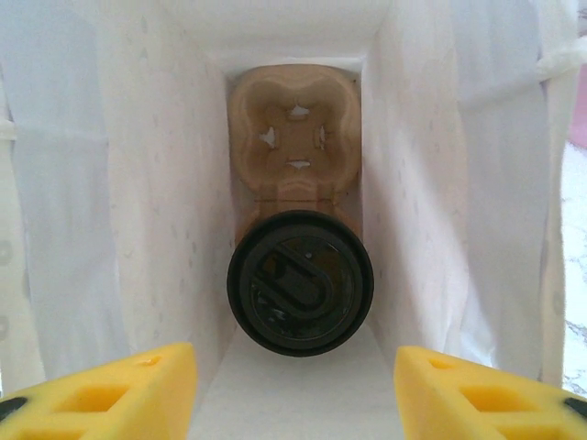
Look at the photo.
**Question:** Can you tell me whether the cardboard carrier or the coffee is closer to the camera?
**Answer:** coffee

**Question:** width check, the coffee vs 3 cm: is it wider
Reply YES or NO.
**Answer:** YES

